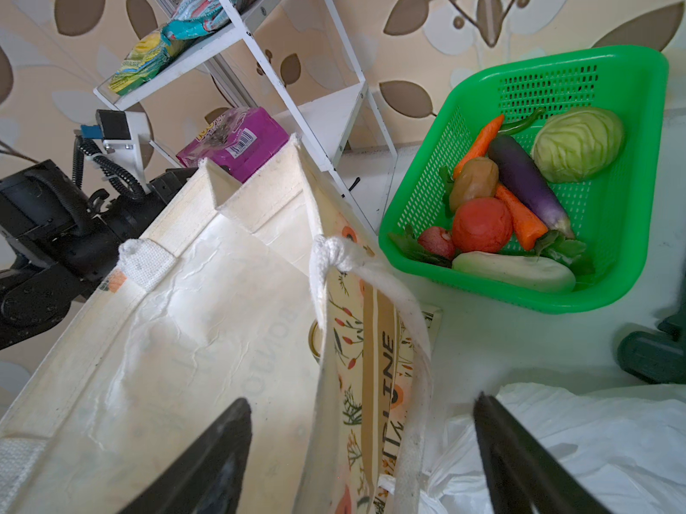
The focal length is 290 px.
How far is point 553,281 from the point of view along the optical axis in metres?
0.292

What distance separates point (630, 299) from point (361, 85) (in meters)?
0.468

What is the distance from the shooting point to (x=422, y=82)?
0.522 m

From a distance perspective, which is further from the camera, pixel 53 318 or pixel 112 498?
pixel 53 318

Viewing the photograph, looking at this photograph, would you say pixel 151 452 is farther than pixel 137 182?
No

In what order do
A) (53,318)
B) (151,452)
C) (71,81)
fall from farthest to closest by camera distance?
1. (71,81)
2. (53,318)
3. (151,452)

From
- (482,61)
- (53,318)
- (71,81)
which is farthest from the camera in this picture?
(71,81)

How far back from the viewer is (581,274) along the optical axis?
0.984 feet

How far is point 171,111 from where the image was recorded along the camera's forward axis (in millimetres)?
656

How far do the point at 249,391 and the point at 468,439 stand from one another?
29.4cm

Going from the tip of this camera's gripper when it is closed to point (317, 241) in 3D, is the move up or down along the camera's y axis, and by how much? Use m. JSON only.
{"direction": "up", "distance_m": 0.055}

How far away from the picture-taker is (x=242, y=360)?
1.073 feet

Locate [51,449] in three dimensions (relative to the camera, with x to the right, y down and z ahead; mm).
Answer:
(-194, 120, 211)

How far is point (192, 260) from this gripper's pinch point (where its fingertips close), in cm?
22.2

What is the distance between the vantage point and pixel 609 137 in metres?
0.306

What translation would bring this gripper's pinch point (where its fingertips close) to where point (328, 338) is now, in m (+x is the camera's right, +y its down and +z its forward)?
(-0.012, -0.016, 0.026)

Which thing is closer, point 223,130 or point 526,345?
point 526,345

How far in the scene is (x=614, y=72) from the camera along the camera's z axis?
0.352 m

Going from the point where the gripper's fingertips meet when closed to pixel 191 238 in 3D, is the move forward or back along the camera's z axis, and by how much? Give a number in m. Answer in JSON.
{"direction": "forward", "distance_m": 0.162}

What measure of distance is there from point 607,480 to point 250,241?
0.358 meters

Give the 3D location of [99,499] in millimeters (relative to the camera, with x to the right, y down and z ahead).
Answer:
(-168, 157, 218)

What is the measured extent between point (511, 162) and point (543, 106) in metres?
0.136

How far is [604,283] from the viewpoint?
0.229 m

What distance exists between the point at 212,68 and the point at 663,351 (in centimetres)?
89.5

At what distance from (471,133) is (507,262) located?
279 millimetres

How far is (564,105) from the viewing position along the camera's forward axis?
417 mm

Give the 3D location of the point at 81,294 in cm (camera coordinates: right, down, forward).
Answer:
(-26.7, 3.6, 31.9)
